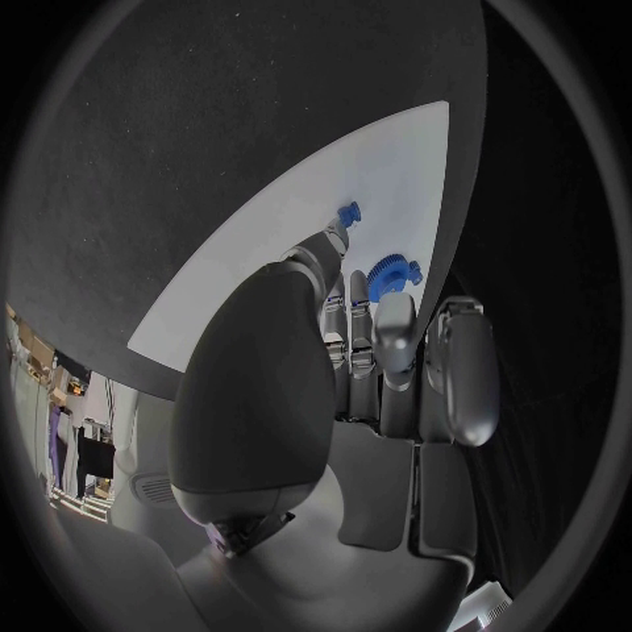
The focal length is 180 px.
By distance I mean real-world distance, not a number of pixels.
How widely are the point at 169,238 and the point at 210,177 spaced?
53mm

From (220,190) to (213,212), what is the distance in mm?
15

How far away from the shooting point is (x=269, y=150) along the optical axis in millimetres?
92

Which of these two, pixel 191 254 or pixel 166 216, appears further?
pixel 191 254

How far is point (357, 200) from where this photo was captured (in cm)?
13.1

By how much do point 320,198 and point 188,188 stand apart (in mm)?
95

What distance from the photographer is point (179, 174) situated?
0.080 meters

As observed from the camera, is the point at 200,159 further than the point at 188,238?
No

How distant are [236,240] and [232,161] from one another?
0.159ft

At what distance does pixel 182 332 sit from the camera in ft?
0.557

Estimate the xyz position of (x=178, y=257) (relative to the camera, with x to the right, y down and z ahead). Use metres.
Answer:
(-0.115, -0.040, 0.117)

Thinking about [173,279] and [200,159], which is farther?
[173,279]

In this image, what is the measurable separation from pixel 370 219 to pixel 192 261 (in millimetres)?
156

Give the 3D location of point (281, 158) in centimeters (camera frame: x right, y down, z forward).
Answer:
(-2.4, -8.4, 9.8)

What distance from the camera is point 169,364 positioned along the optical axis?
20.0 centimetres

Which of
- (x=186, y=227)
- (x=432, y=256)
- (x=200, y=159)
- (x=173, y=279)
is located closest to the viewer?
(x=200, y=159)

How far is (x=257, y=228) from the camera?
0.407ft

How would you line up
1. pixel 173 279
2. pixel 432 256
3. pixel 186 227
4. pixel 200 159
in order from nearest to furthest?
pixel 200 159
pixel 186 227
pixel 173 279
pixel 432 256

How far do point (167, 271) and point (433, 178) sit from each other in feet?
0.824

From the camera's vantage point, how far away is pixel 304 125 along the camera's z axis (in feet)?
0.285

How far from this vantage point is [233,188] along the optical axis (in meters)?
0.101

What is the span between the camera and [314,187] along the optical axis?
0.116 m

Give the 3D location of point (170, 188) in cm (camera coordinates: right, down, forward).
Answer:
(-9.9, -6.9, 8.3)
